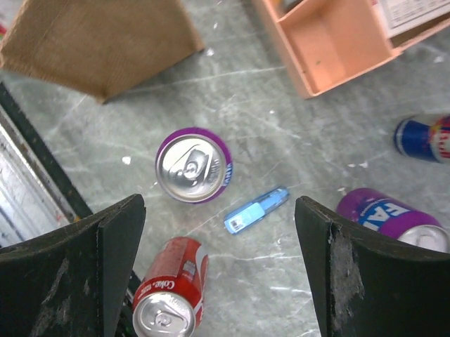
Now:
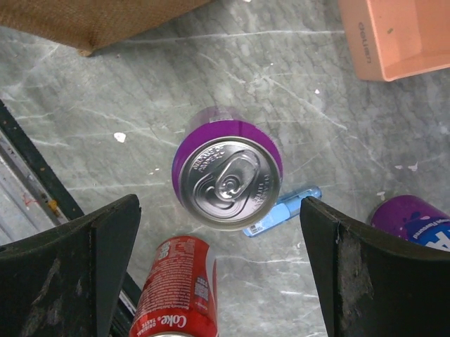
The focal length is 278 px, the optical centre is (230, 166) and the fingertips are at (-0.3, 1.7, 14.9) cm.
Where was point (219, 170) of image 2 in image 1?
[183, 158]
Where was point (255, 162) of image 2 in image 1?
[207, 151]
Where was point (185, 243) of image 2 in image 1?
[179, 241]
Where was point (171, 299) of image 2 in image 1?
[164, 271]
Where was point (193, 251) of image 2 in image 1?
[186, 245]
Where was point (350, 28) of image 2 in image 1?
[286, 64]
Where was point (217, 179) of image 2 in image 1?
[183, 165]
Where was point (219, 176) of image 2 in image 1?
[183, 163]
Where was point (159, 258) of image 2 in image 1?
[159, 252]
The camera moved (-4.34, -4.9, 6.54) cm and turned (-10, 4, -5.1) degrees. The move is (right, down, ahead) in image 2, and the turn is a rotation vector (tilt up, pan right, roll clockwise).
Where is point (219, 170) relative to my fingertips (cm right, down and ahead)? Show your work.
In image 1: (183, 158)
Lens distortion: small
Without the rotation = (183, 158) rotated by (10, -4, 5.1) degrees = (165, 103)
Disparity in y = 103 - 170 = -67 px
Pixels from centre = 103 - 166 = -63 px
Depth = (focal length * move down - pixels from centre * move ahead) / disparity = (278 * (-4.9) - (-63) * 6.54) / (-67) = (-1362.2 - (-412.02)) / (-67) = -950.18 / (-67) = 14.2 cm
Right of the camera = (x - centre x) * depth / focal length = (219 - 230) * 14.2 / 278 = -0.6 cm
Down from the camera = (y - centre y) * depth / focal length = (170 - 166) * 14.2 / 278 = 0.2 cm
From the fingertips = (right, down, depth) - fingertips = (-0.6, 0.2, 14.2) - (-0.3, 1.7, 14.9) = (-0.3, -1.5, -0.7) cm
Would closing now pinch that exact spot? maybe
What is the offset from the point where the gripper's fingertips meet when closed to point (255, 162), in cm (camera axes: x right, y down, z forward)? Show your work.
In image 1: (207, 151)
Lens distortion: small
Without the rotation = (207, 151) rotated by (10, -4, 5.1) degrees = (190, 98)
Disparity in x = 190 - 255 = -65 px
Pixels from centre = 190 - 230 = -40 px
Depth = (focal length * move right - pixels from centre * move ahead) / disparity = (278 * (-4.34) - (-40) * 6.54) / (-65) = (-1206.52 - (-261.6)) / (-65) = -944.92 / (-65) = 14.5 cm
Right of the camera = (x - centre x) * depth / focal length = (255 - 230) * 14.5 / 278 = 1.3 cm
Down from the camera = (y - centre y) * depth / focal length = (162 - 166) * 14.5 / 278 = -0.2 cm
From the fingertips = (right, down, depth) - fingertips = (1.3, -0.2, 14.5) - (-0.3, 1.7, 14.9) = (1.6, -1.9, -0.4) cm
Would closing now pinch that exact spot? maybe
